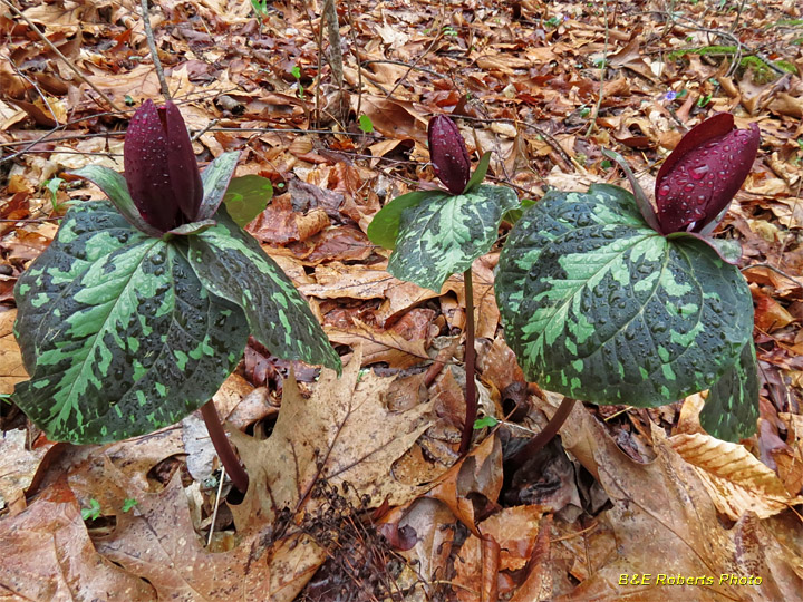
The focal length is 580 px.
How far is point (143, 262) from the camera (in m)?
0.190
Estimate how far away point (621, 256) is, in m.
0.198
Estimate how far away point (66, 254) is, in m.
0.190
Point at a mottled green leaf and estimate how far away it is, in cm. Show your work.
Location: (617, 303)
Edges: (503, 254), (739, 352)
Span in the image = √((739 − 503)² + (352 − 254)²) = 256 px
True span ≈ 8.6 cm
Distance from the camera = focal length × true span ÷ span in the image = 580 × 8.6 ÷ 256 = 19.5 cm
